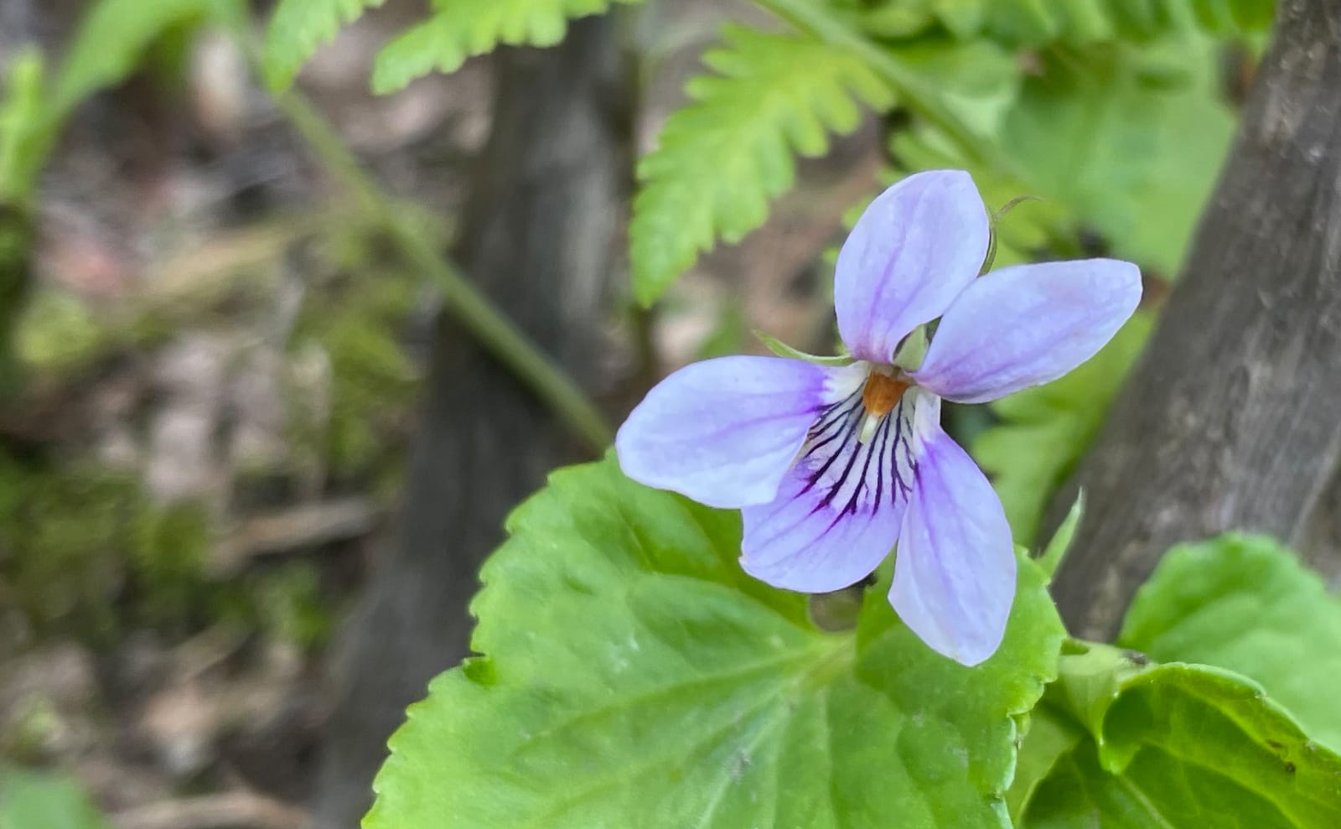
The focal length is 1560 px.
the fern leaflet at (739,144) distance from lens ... 9.6 centimetres
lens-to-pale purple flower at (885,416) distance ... 7.3 centimetres
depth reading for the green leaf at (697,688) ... 8.1 centimetres
